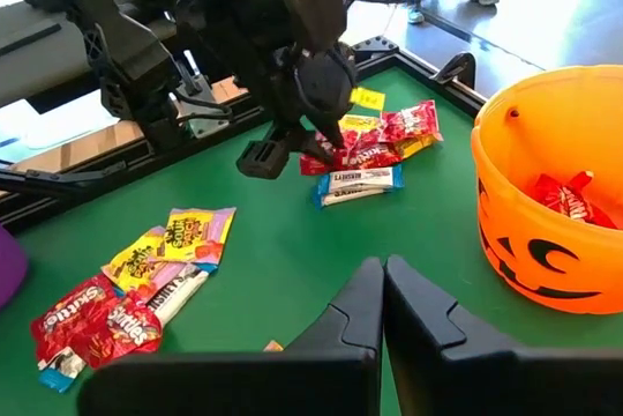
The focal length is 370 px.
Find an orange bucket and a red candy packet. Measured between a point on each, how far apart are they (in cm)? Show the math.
Orange bucket: pixel (613, 120), depth ~ 31.2 cm
Red candy packet: pixel (124, 331), depth ~ 34.1 cm
Gap across the image ~ 46.8 cm
Depth gap = 34.1 - 31.2 = 2.9 cm
Distance = sqrt(gap across the image**2 + depth gap**2) = sqrt(46.8**2 + 2.9**2) = 46.9 cm
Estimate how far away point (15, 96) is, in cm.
65.9
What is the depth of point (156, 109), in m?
0.477
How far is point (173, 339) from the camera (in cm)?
34.7
